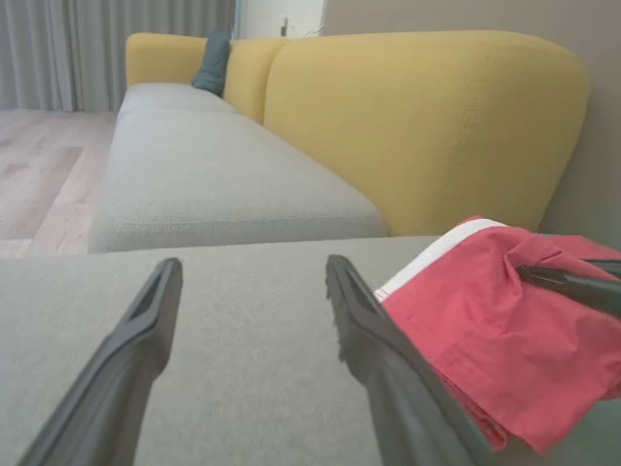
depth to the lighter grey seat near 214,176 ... 705 mm
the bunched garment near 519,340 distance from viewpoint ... 253 mm
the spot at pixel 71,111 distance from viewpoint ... 2999 mm
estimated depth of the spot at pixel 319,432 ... 232 mm
